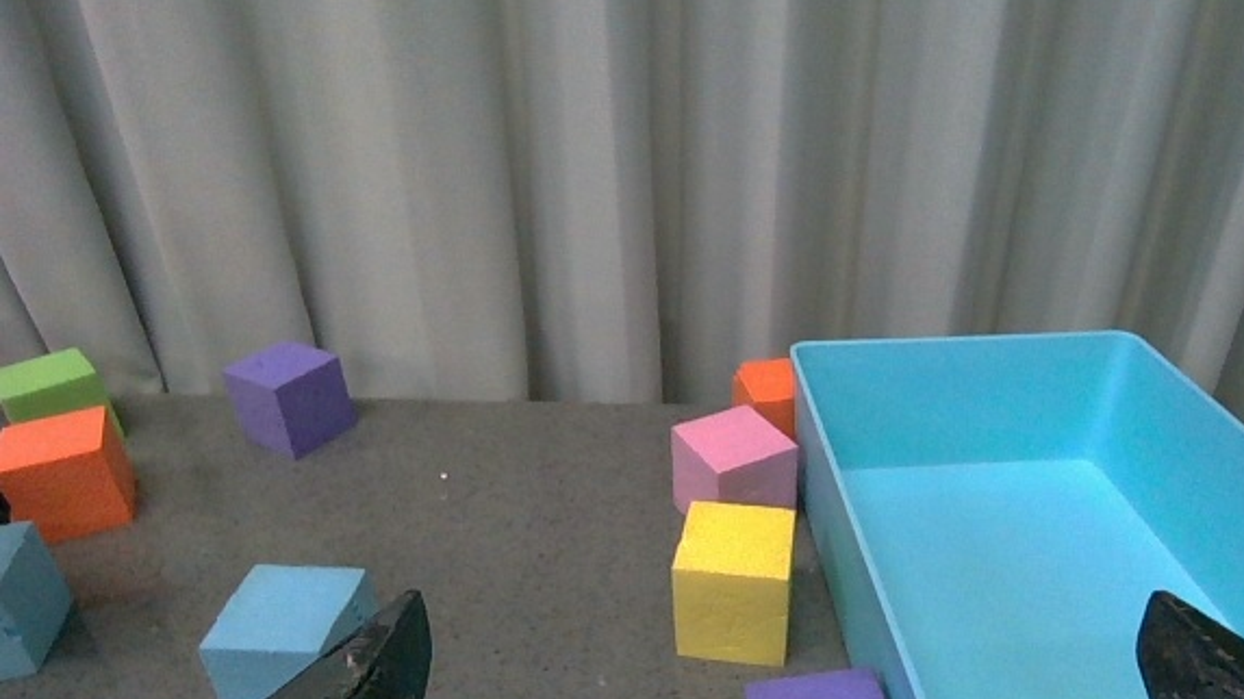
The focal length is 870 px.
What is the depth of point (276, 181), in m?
0.656
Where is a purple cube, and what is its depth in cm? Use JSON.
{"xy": [287, 389], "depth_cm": 62.9}
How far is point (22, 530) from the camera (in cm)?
47.2
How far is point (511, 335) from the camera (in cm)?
70.8
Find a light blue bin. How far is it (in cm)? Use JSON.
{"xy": [1006, 487], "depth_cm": 60.4}
